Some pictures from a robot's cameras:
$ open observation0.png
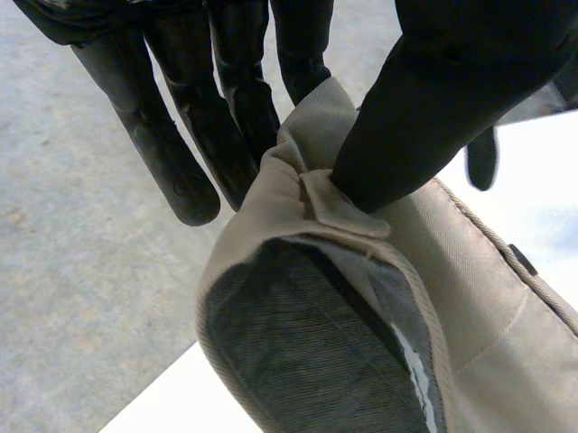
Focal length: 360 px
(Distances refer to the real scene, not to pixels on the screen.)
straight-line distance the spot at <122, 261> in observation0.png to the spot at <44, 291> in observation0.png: 5.4 inches
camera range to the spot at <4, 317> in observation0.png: 24.2 inches
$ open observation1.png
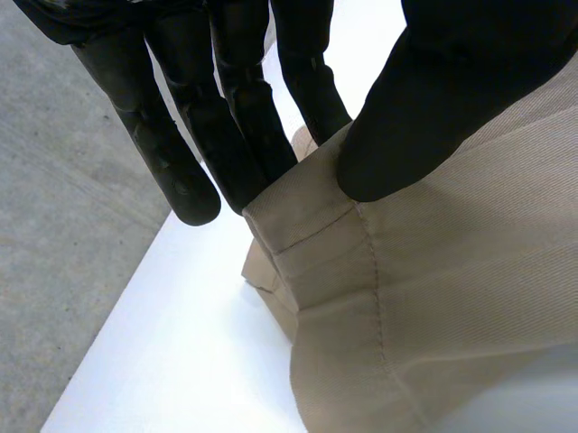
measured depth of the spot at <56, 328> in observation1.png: 17.7 inches
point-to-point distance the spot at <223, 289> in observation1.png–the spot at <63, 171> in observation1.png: 12.7 inches
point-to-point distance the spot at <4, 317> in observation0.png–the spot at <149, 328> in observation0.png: 9.6 inches
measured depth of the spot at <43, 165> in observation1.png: 18.1 inches
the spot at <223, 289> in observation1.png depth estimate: 12.3 inches
